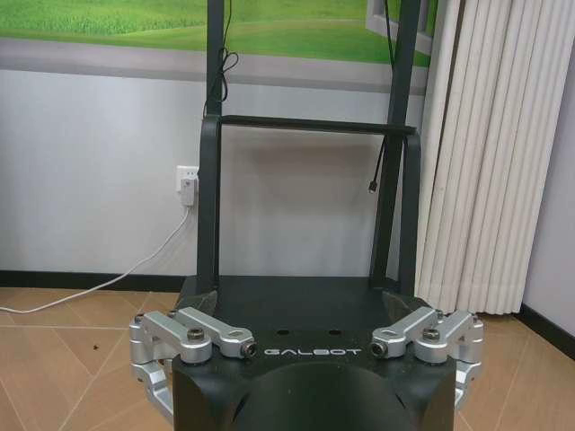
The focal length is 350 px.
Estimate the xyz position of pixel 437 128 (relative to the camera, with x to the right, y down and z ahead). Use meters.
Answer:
(0.438, -0.255, 0.993)

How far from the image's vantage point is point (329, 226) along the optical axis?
1.184 m

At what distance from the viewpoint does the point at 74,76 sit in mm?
1028

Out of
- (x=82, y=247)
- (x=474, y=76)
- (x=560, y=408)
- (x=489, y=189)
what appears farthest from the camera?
(x=82, y=247)

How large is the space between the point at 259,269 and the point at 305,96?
1.918 ft

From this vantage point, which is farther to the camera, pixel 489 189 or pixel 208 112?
pixel 489 189

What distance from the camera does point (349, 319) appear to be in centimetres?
93.1

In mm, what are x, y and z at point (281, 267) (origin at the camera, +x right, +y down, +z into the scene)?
(-4, 167, 1207)

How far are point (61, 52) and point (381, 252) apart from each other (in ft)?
3.671

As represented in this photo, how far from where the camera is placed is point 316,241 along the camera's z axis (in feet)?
3.919

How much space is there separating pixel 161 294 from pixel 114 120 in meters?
0.578

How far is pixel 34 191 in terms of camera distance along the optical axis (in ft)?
3.626

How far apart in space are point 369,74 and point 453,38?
0.240m

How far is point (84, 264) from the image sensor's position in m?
1.176

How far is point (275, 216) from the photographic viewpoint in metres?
1.166

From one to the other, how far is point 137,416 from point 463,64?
115.2 centimetres

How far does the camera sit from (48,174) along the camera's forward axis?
109.4 centimetres

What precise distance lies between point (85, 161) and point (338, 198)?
31.88 inches

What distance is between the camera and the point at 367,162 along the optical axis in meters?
1.139

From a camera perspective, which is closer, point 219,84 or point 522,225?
point 219,84

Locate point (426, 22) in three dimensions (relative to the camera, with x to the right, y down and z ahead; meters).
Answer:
(0.430, -0.587, 1.044)

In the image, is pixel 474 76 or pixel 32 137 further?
pixel 32 137

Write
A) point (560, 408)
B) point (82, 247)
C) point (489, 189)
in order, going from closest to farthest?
point (560, 408) → point (489, 189) → point (82, 247)
